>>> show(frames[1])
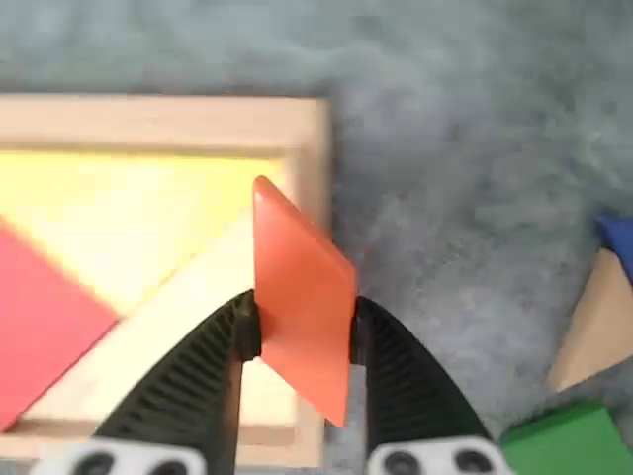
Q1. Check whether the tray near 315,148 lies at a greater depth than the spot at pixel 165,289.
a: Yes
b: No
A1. b

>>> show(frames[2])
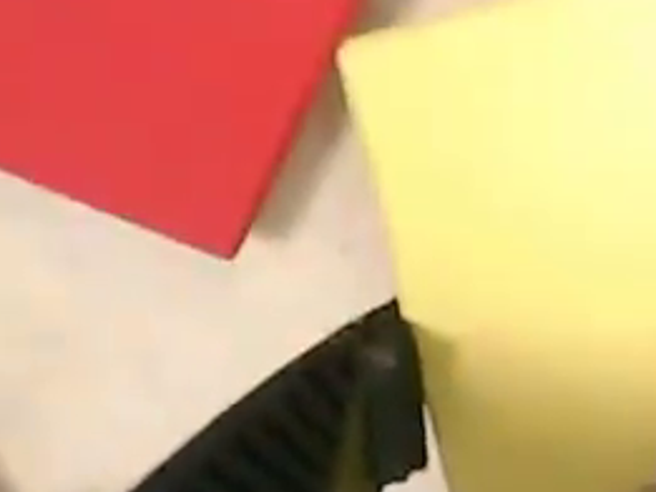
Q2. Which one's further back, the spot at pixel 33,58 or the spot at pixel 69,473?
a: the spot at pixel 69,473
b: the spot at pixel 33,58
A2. a

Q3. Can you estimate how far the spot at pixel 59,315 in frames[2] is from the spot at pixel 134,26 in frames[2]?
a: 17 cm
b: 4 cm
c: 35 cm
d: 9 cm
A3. b

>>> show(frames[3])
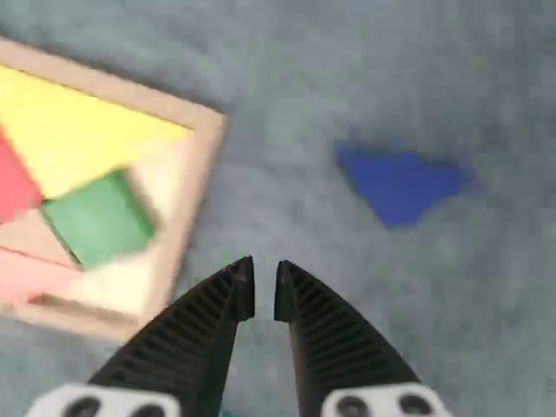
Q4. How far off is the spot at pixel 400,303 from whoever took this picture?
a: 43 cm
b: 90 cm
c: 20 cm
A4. c

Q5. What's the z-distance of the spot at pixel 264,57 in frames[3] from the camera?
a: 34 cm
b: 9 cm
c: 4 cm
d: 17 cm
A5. d

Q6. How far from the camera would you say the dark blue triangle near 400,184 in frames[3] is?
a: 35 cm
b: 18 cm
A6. b

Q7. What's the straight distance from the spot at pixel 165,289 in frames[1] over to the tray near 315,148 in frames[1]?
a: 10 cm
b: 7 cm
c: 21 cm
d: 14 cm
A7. b

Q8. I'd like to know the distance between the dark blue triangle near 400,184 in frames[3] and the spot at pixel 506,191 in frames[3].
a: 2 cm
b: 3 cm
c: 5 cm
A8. c

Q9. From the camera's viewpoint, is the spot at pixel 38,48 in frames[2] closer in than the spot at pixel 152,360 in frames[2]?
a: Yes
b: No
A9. a

